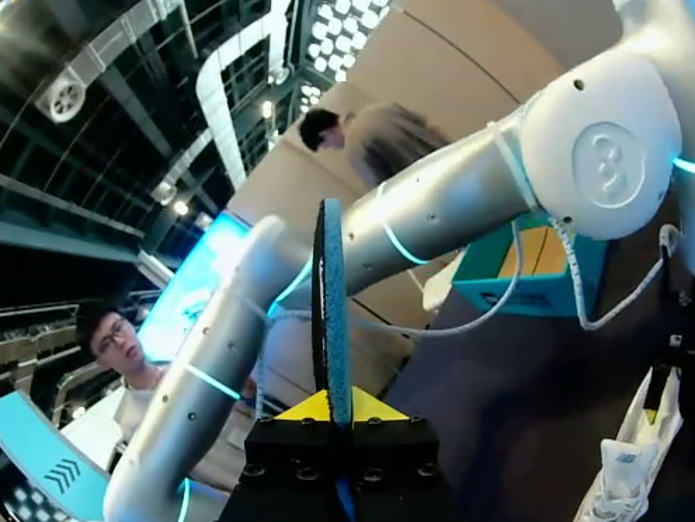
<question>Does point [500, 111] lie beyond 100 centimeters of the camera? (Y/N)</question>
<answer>Y.</answer>
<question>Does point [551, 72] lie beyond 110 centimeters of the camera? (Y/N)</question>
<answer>Y.</answer>
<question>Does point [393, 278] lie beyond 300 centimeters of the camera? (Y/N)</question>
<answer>N.</answer>
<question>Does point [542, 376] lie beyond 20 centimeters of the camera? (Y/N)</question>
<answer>Y.</answer>
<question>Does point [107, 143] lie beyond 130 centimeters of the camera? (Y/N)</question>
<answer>Y.</answer>
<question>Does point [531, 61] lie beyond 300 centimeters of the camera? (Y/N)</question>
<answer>N.</answer>
